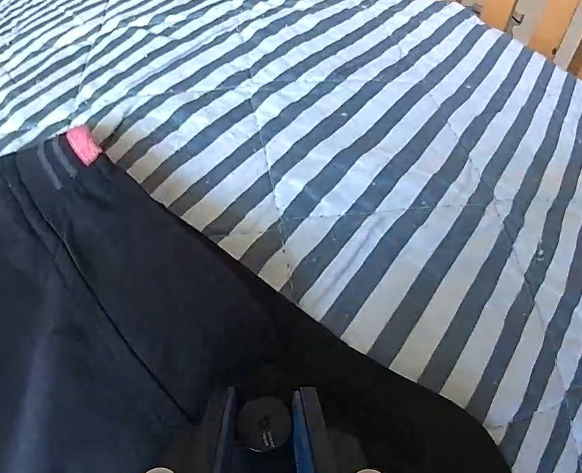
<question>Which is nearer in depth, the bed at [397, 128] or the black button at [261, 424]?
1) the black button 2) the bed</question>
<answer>1</answer>
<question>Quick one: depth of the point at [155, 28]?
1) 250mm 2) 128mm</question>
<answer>1</answer>
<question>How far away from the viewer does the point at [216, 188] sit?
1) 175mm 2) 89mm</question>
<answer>1</answer>
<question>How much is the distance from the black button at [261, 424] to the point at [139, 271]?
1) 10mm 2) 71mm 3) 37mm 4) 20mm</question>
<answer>2</answer>
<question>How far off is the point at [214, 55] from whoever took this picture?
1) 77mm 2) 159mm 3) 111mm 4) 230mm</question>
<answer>4</answer>
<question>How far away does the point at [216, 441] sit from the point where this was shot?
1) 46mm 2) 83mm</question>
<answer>2</answer>
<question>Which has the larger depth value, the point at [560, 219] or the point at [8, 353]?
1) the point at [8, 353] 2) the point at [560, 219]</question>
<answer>2</answer>
